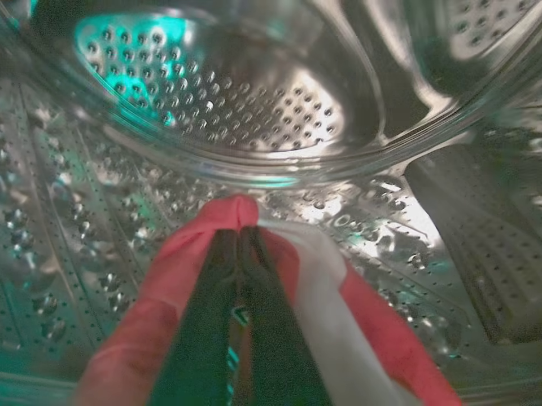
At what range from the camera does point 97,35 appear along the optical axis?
0.758ft

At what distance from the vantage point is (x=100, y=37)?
0.233m

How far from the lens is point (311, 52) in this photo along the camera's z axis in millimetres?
265

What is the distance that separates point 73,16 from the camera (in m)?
0.212
